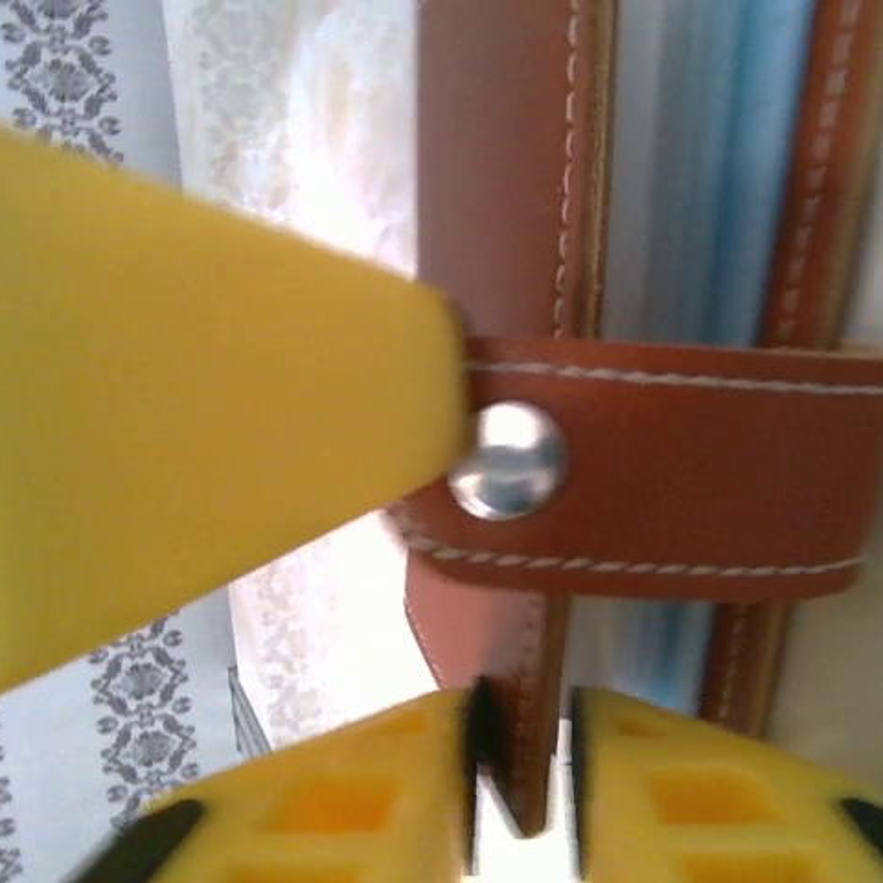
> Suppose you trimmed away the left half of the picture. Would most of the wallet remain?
yes
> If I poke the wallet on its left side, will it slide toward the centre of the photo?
no
